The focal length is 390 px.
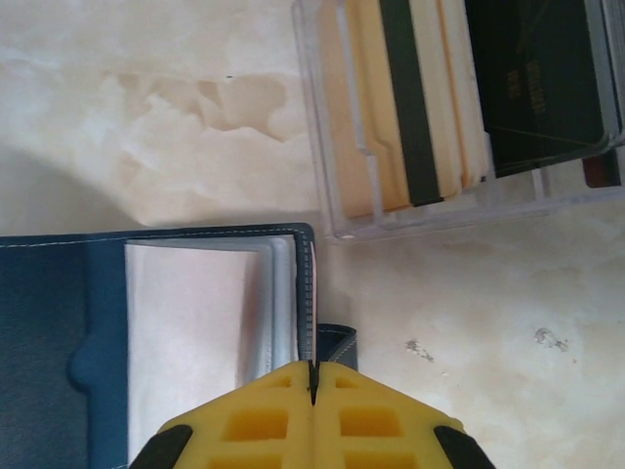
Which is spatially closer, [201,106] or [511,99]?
[511,99]

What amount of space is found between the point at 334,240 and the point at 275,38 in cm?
9.1

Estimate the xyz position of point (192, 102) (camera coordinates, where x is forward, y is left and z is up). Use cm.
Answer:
(16.8, 5.3, 6.0)

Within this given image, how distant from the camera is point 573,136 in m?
0.10

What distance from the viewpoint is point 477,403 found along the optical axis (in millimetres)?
159

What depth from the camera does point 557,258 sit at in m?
0.16

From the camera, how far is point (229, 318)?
0.457 feet

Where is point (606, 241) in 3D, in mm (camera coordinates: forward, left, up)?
(156, -121, -1)

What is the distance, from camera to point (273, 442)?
2.36 inches

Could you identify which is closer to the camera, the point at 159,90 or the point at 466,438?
the point at 466,438

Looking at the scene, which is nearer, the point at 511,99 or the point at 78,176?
the point at 511,99

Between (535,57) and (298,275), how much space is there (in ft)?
0.33

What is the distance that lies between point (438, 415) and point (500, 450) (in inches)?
4.81

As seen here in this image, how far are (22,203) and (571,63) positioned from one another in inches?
8.41

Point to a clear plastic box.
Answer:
(322, 127)

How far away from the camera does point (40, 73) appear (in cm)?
17.2

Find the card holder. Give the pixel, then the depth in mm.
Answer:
[59,322], 149 mm

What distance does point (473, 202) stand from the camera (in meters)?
0.16

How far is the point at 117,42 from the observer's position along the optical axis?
0.558 ft
